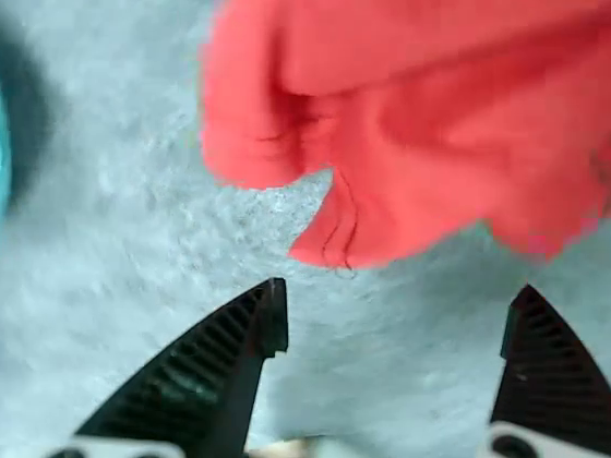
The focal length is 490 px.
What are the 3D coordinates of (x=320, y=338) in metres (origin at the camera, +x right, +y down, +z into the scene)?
(0.006, 0.045, 0.205)

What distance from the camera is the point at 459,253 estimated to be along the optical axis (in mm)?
183

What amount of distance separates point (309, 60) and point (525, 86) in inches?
2.13

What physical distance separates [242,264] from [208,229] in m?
0.019

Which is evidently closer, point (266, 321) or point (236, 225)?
point (266, 321)

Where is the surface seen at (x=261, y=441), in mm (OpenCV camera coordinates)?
(-21, 99, 236)

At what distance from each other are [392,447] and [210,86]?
0.188 metres

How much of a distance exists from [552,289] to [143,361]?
16.6 cm

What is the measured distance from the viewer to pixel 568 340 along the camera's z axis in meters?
0.103

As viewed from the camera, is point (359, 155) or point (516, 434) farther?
point (359, 155)

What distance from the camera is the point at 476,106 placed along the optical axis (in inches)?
4.99

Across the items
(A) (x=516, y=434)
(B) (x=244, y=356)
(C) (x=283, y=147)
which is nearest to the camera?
(A) (x=516, y=434)

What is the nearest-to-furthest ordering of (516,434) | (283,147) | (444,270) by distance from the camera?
(516,434), (283,147), (444,270)

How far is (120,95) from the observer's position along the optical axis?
155 mm

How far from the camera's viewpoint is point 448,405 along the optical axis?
22.2 cm

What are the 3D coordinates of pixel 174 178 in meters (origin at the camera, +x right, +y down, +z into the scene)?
(-0.045, -0.017, 0.169)

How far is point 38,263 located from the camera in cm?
18.7

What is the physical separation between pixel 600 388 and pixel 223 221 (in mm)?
124

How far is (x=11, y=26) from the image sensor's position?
0.474 ft

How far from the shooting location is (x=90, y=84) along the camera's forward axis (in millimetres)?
153

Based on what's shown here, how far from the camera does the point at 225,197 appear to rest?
0.173 meters

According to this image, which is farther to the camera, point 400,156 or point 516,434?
point 400,156
